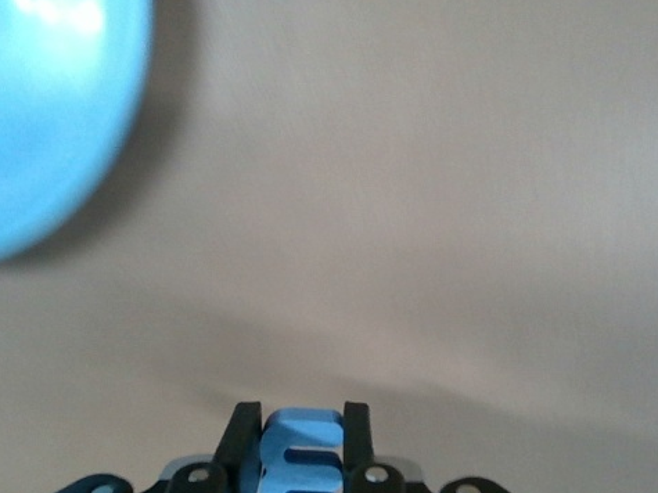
estimated 3D distance, pixel (417, 346) to pixel (58, 381) ... 6.1 inches.
depth at pixel (141, 122) ... 8.3 inches.
pixel (356, 115) camera range ... 7.9 inches.
dist pixel (141, 122) to pixel (406, 262) ... 4.6 inches.
pixel (58, 381) depth from viewpoint ... 9.2 inches.
camera depth of pixel (643, 238) ... 7.6 inches.
